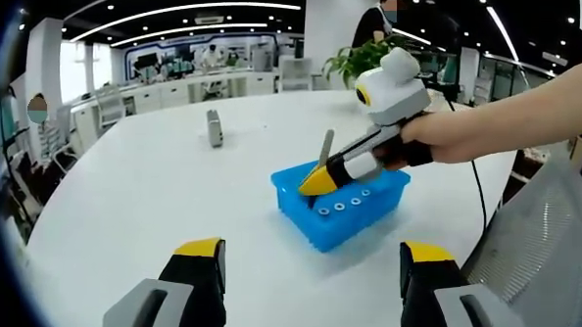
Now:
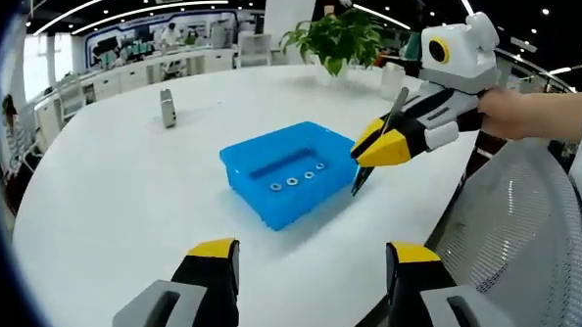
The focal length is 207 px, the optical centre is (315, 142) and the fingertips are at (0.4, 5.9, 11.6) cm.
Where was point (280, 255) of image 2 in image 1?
[326, 274]
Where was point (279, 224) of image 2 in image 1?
[326, 246]
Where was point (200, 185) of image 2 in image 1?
[248, 205]
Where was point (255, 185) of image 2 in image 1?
[304, 209]
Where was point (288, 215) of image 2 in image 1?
[335, 238]
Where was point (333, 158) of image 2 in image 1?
[378, 185]
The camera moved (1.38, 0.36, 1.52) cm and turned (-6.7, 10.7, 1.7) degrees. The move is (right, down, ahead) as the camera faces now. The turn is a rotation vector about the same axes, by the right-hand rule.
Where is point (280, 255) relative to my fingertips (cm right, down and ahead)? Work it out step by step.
Match in image 1: (326, 274)
Lens distortion: too large to triangulate
Estimated depth: about 18.5 cm
Right of the camera: about -3.5 cm
Down from the camera: about 11.4 cm
From the fingertips = (right, down, depth) - fingertips = (-3.5, 11.4, 18.5) - (0.4, 5.9, 11.6) = (-3.9, 5.5, 6.9) cm
Between the fingers? no
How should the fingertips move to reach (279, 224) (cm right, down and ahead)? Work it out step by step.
Match in image 1: (326, 246)
Lens distortion: too large to triangulate
Estimated depth: about 20.6 cm
Right of the camera: about -3.8 cm
Down from the camera: about 8.8 cm
From the fingertips = (right, down, depth) - fingertips = (-3.8, 8.8, 20.6) - (0.4, 5.9, 11.6) = (-4.2, 2.9, 9.0) cm
Between the fingers? no
